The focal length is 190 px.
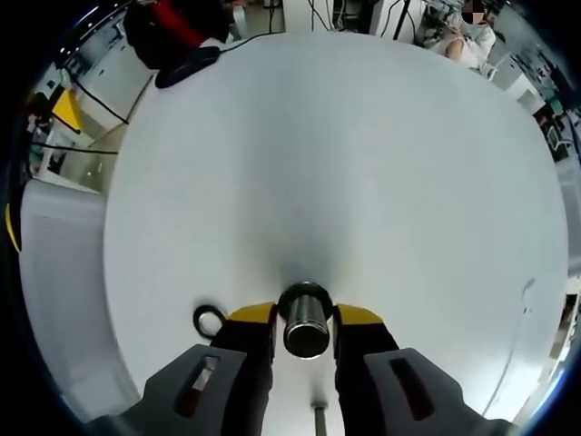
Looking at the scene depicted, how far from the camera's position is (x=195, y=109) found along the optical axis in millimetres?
170

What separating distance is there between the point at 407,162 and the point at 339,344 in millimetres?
154

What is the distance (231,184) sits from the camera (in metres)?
0.150

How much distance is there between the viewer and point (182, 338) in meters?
0.128

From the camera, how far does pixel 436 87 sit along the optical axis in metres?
0.165

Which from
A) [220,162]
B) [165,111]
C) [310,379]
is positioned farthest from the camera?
[165,111]

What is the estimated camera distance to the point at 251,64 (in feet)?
0.590

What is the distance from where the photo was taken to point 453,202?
5.43 inches

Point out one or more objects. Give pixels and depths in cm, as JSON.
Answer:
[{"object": "large bolt", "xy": [306, 320], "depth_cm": 7.3}]

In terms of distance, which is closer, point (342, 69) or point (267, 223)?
point (267, 223)

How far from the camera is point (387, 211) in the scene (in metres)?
0.140

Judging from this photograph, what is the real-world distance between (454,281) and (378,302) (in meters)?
0.082

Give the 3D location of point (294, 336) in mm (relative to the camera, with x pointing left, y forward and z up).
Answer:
(1, 68, -46)

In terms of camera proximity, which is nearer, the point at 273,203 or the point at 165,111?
the point at 273,203

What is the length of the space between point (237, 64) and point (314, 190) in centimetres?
20.8

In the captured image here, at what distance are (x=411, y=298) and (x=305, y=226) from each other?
0.343 ft

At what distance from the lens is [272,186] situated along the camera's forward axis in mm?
147

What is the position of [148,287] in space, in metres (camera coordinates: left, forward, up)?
(0.144, 0.138, -0.064)
